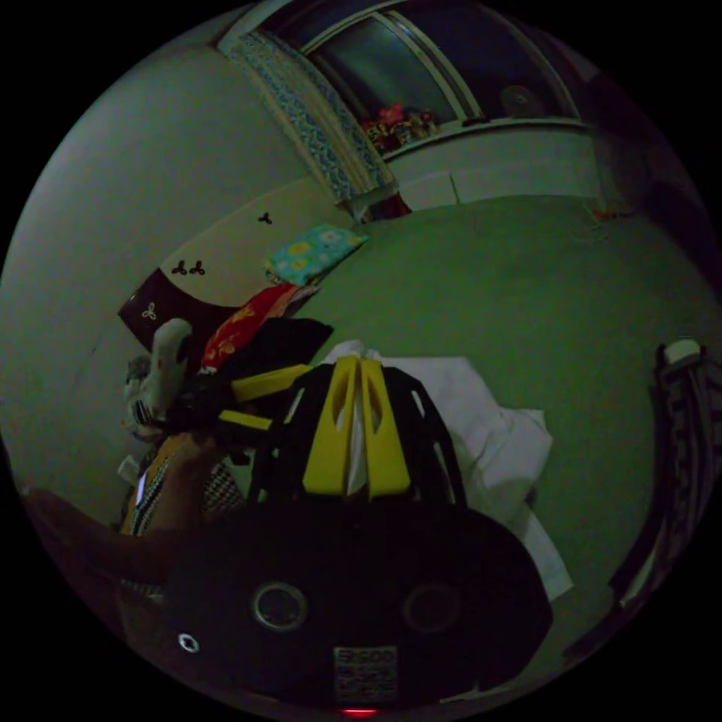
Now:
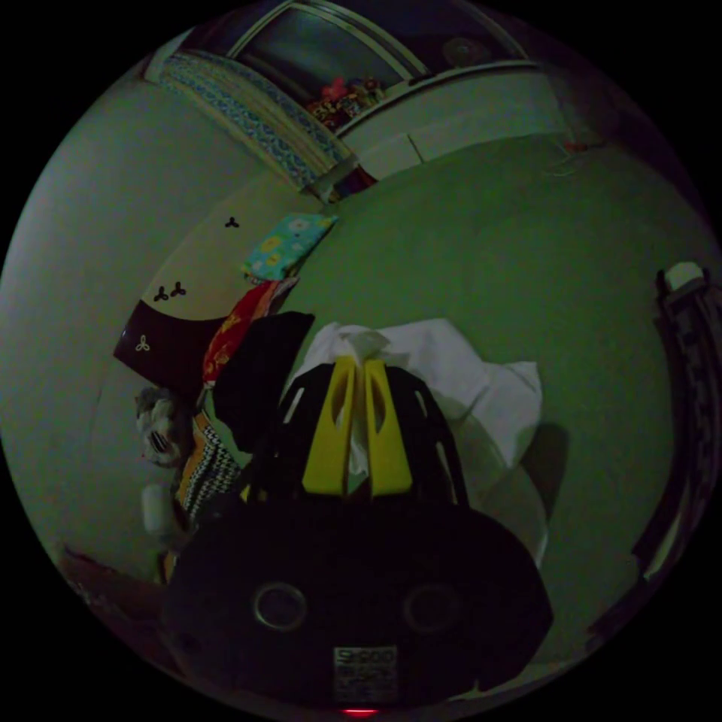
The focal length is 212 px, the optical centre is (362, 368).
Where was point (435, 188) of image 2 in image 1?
[469, 231]
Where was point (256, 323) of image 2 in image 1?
[269, 322]
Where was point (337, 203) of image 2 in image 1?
[368, 224]
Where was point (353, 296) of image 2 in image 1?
[375, 318]
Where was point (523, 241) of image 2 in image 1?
[545, 299]
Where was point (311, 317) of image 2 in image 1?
[330, 329]
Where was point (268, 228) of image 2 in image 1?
[299, 232]
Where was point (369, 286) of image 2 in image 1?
[392, 311]
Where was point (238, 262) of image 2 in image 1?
[263, 258]
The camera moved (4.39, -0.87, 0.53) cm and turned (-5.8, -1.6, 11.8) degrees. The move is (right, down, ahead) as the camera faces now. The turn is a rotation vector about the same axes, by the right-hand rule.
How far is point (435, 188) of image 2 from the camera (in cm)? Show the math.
Same point in image 1: (469, 231)
Lens distortion: too large to triangulate
Depth ≈ 67.7 cm
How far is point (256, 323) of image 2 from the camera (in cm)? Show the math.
Same point in image 1: (269, 322)
Lens distortion: too large to triangulate
Depth ≈ 76.4 cm
